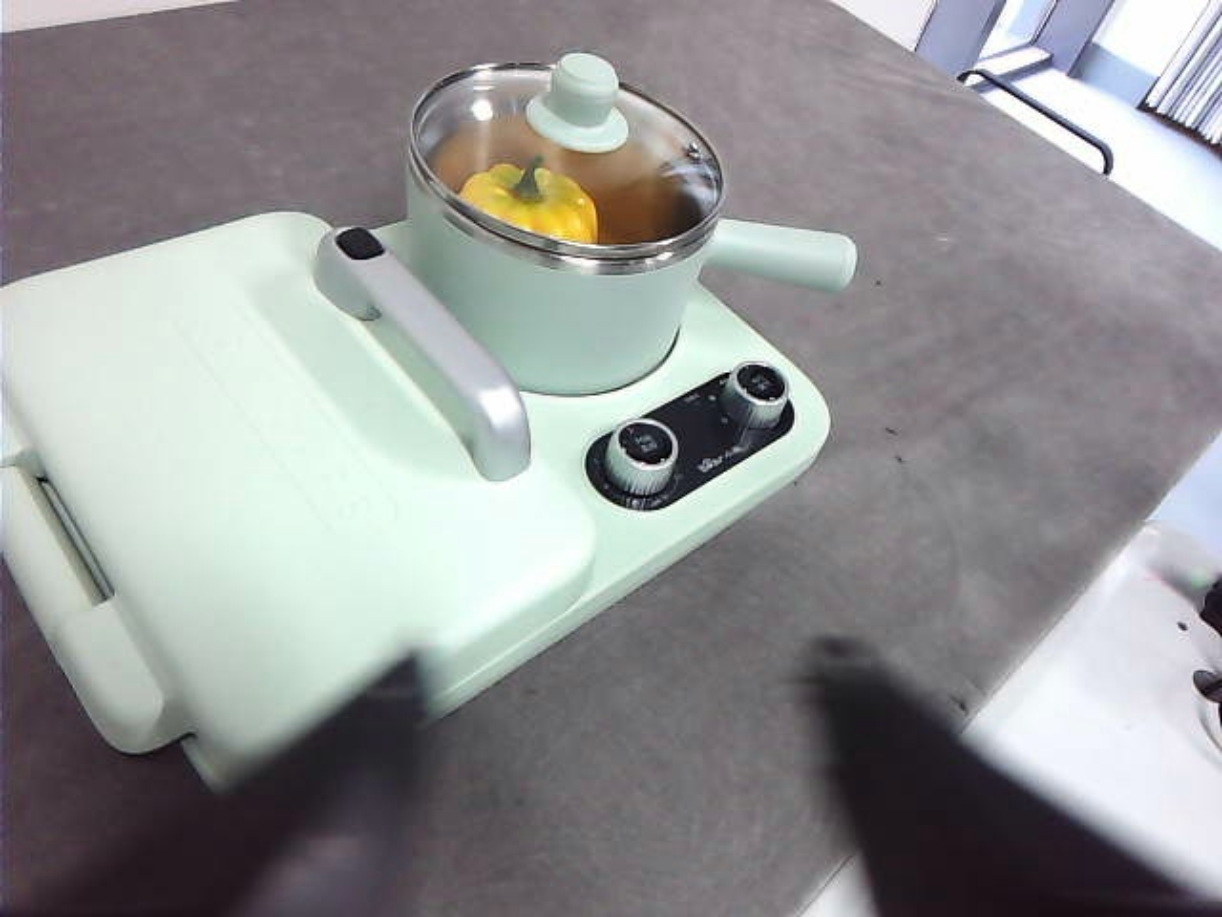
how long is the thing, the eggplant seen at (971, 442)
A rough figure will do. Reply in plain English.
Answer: I don't see an eggplant.
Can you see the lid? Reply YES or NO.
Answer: YES.
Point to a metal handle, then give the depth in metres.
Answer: (430, 354), 0.35 metres
